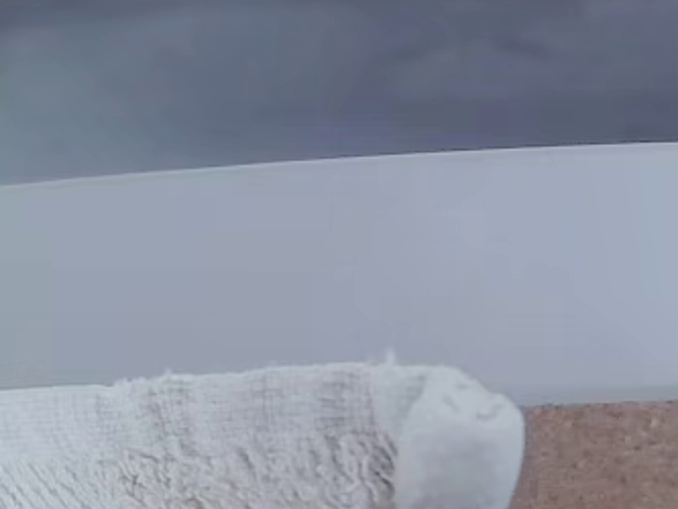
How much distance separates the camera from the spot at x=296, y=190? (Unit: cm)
Looking through the camera, the spot at x=296, y=190 is about 24.9cm away.
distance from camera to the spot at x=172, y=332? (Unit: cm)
The spot at x=172, y=332 has a depth from the camera of 24.4cm.
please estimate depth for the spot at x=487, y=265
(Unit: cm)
The spot at x=487, y=265 sits 23.7cm from the camera.
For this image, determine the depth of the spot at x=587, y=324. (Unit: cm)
The distance from the camera to the spot at x=587, y=324 is 23.1cm.
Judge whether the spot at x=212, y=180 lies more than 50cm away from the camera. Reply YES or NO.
NO
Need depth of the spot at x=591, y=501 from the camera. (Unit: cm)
The camera sees the spot at x=591, y=501 at a depth of 21.8cm.
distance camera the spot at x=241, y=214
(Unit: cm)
The spot at x=241, y=214 appears at a camera distance of 24.9cm.
